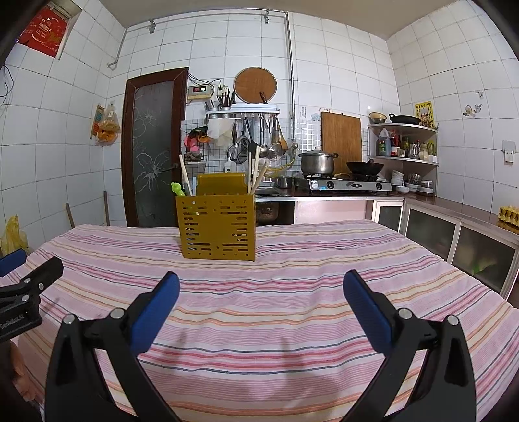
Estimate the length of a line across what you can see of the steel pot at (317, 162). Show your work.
True span: about 24.1 cm
Opposite edges: (300, 161), (334, 164)
Apparent span = sqrt((334 - 300)^2 + (164 - 161)^2) = 34 px
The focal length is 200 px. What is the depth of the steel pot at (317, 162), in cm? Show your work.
Depth = focal length * true span / apparent span = 200 * 24.1 / 34 = 141.8 cm
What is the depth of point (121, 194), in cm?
157.6
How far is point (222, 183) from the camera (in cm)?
43.0
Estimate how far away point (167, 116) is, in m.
1.48
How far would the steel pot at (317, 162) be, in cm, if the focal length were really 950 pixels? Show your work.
Depth = focal length * true span / apparent span = 950 * 24.1 / 34 = 673.4 cm
